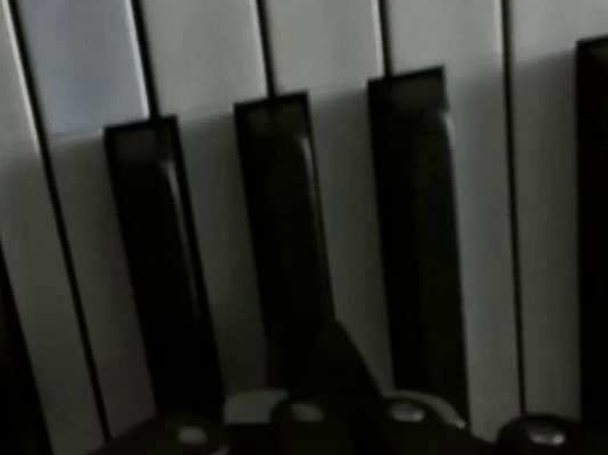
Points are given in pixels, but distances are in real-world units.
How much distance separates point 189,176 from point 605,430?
0.364 ft

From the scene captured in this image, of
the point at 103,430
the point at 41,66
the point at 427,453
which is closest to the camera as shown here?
the point at 427,453

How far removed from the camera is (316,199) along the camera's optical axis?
17.5 cm

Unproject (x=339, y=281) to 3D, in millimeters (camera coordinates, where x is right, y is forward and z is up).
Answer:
(7, 184, -12)

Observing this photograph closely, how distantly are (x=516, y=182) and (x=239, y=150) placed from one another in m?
0.06

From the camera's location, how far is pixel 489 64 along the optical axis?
180 mm

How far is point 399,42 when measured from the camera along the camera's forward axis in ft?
0.57

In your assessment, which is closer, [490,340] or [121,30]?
[121,30]

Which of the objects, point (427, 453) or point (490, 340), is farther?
point (490, 340)

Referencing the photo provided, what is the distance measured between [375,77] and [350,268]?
40 millimetres

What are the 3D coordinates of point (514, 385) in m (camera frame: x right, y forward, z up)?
(0.047, 0.198, -0.036)

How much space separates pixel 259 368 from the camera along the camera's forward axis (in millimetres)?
185

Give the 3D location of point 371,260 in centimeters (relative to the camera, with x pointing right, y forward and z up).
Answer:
(1.4, 18.5, -0.7)

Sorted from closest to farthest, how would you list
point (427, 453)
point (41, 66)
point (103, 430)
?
point (427, 453), point (41, 66), point (103, 430)

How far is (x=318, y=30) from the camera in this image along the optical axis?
17.2 cm

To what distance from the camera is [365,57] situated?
174 mm

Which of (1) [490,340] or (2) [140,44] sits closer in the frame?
(2) [140,44]

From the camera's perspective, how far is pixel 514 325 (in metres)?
0.19

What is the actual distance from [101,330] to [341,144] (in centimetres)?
6.5

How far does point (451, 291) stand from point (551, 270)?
0.02m

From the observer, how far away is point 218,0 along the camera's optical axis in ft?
0.55

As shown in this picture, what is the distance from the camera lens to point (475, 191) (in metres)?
0.18

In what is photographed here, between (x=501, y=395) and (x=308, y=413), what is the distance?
0.272 feet
